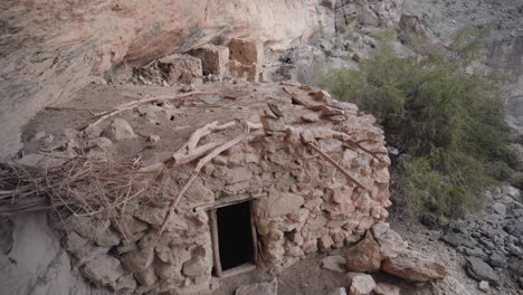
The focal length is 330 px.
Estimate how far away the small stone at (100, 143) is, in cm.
234.0
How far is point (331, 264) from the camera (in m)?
3.018
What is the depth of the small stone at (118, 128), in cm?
254.9
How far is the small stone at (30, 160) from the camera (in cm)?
183.2
